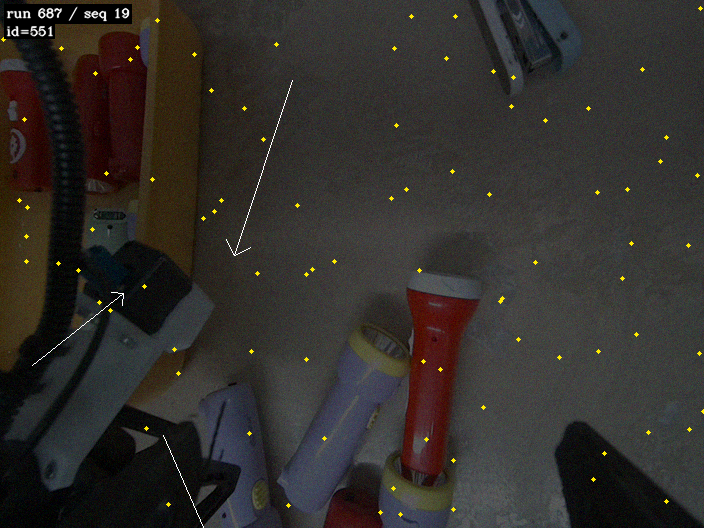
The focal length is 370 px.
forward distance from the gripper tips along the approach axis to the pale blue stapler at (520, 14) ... 233 mm
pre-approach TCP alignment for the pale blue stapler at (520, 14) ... 94 mm right, then 103 mm up
